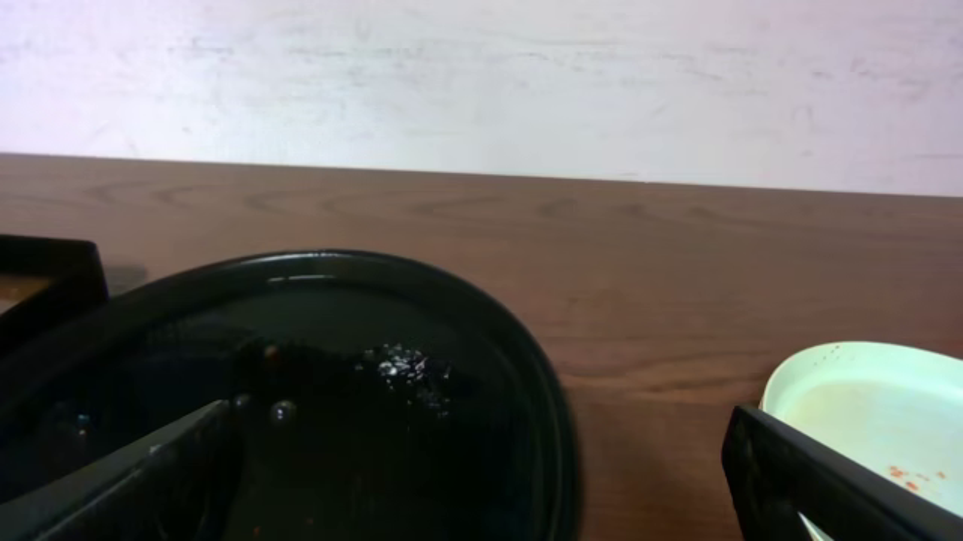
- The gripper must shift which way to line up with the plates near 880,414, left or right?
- Hmm, right.
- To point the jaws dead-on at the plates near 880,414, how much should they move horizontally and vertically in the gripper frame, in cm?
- Move 23.9 cm right and 12.7 cm down.
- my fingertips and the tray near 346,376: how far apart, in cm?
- I estimate 24.1 cm.
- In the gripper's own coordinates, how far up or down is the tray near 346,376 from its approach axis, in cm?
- Move 12.5 cm down.
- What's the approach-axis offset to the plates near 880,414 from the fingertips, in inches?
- 6.1 in ahead.
